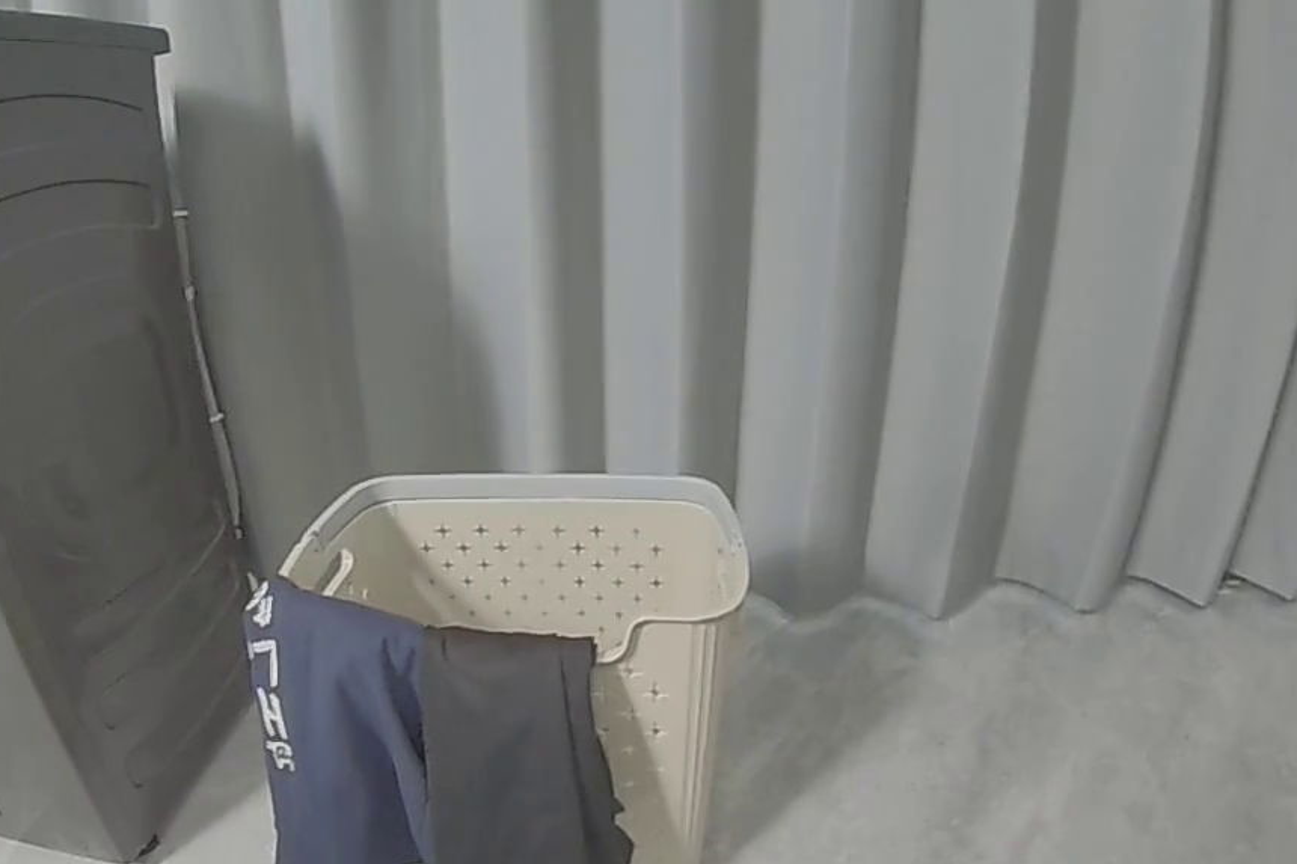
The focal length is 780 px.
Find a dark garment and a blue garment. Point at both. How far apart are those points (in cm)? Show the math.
Dark garment: at (528, 837), depth ≈ 55.8 cm
Blue garment: at (337, 668), depth ≈ 54.4 cm
Gap in the image plane ≈ 18.9 cm
Depth gap = 55.8 - 54.4 = 1.4 cm
Total distance = √(gap in the image plane² + depth gap²) = √(18.9² + 1.4²) = 19.0 cm
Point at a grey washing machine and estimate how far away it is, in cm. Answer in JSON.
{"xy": [24, 516], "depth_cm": 58.2}
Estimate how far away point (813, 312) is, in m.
0.97
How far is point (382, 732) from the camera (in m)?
0.55
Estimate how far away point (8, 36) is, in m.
0.49
